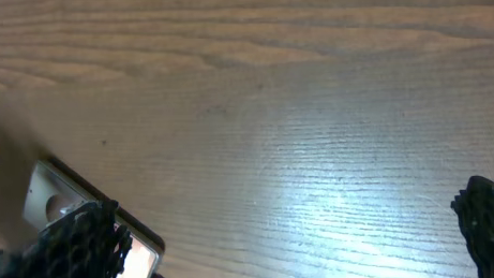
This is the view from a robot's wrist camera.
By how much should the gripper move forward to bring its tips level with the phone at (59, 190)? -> about 19.9 cm
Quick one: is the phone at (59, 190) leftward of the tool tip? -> yes
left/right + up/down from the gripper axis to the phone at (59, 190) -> 21.5 cm left / 16.0 cm down
